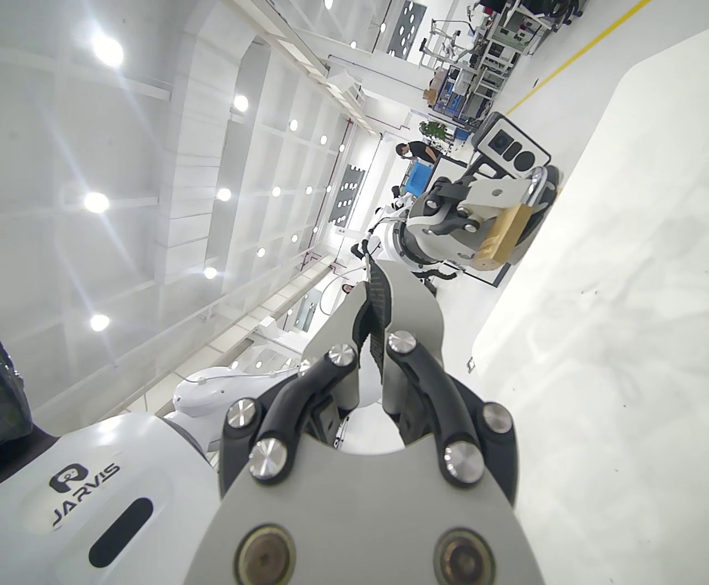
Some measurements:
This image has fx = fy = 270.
Q1. Which is at less depth: the padlock @ (508, 234) or point (605, 383)?
A1. the padlock @ (508, 234)

Q2. distance from camera to point (198, 22) in metres? A rough figure will do.
A2. That's 2.38m.

Q3. In this picture, how far from the camera is point (456, 20) in metres? A rough figure will do.
A3. It's roughly 4.51m from the lens.

